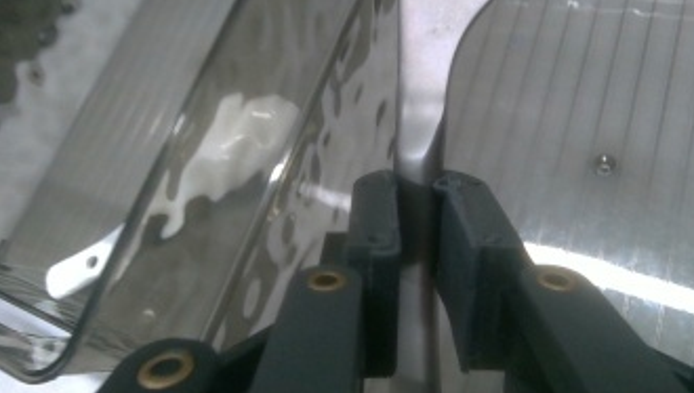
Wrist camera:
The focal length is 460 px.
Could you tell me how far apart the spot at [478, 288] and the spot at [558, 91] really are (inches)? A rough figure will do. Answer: 5in.
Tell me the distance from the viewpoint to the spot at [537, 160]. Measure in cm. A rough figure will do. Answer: 17cm.
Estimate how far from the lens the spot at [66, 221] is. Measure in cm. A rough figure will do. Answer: 24cm.
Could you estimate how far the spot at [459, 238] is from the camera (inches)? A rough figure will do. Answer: 3in.
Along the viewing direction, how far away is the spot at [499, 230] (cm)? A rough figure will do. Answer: 7cm.
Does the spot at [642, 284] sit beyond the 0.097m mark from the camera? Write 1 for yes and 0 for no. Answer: 1
